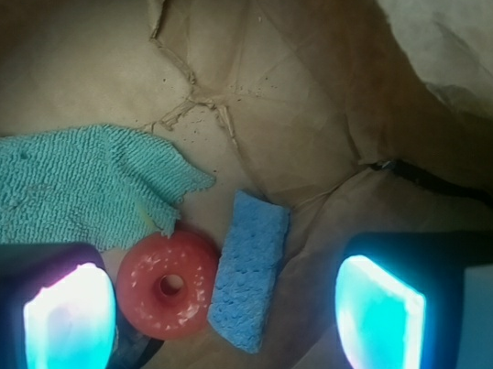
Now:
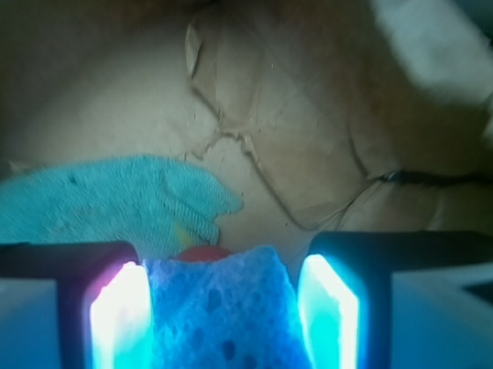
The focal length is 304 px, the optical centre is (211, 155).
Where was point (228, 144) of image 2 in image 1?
[202, 114]
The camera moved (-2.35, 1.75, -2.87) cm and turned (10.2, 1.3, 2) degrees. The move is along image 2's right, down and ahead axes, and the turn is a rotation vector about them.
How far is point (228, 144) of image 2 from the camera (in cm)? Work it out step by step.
Match in image 1: (202, 114)
Lens distortion: small
Without the rotation = (202, 114) rotated by (-10.2, -1.3, -2) degrees = (195, 169)
Shift in x = 195 − 228 = -33 px
Pixels from centre = 195 − 211 = -16 px
Depth = (focal length × move right − pixels from centre × move ahead) ÷ shift = (304 × (-2.35) − (-16) × (-2.87)) ÷ (-33) = (-714.4 − 45.92) ÷ (-33) = -760.32 ÷ (-33) = 23.0 cm
